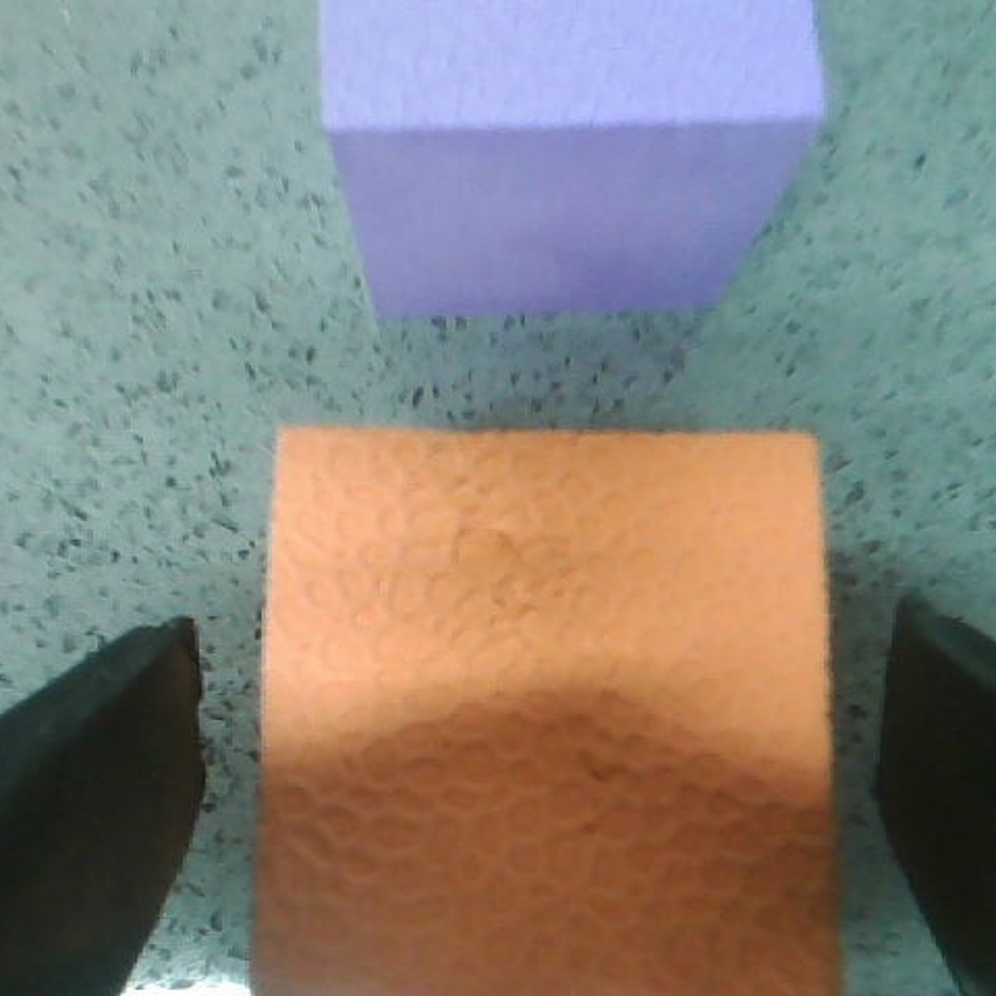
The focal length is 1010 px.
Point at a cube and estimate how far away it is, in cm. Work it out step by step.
Pixel: (544, 154)
Edges: (335, 158), (799, 158)
Apparent size = 799 − 335 = 464 px
Real size ≈ 6.0 cm
Distance = focal length × real size ÷ apparent size = 1010 × 6.0 ÷ 464 = 13.1 cm
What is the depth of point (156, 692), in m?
0.093
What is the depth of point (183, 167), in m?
0.186
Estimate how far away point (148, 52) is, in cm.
19.1
